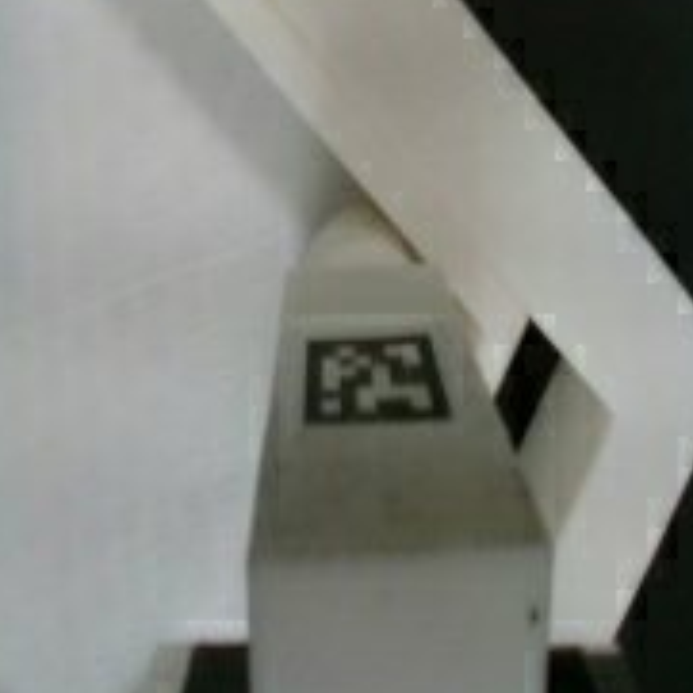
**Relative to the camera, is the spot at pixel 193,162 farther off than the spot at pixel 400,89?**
Yes

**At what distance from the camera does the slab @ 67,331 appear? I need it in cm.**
Around 15.5 cm

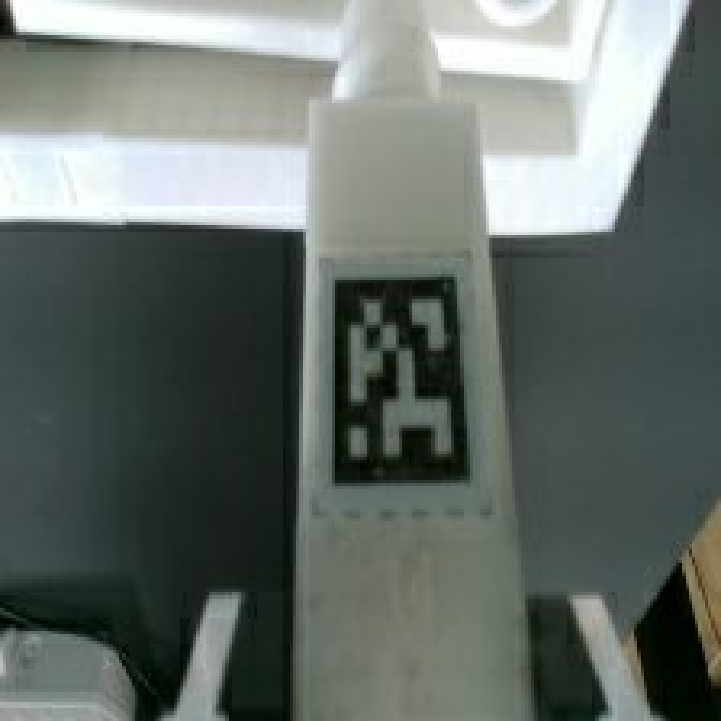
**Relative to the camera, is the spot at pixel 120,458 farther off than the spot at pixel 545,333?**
Yes

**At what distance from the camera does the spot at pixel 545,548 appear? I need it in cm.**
Around 34.7 cm

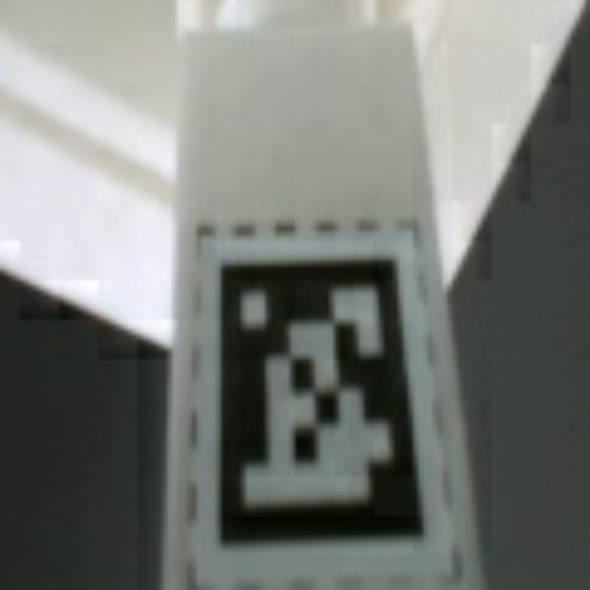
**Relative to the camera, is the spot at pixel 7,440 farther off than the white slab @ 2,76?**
Yes

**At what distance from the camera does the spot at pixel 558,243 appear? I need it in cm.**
Around 19.1 cm

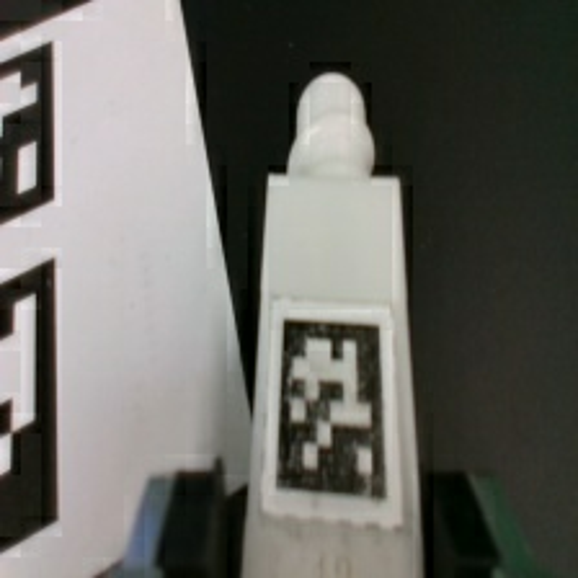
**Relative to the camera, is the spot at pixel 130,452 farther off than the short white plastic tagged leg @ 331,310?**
Yes

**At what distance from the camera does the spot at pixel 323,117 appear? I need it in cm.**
Around 10.5 cm

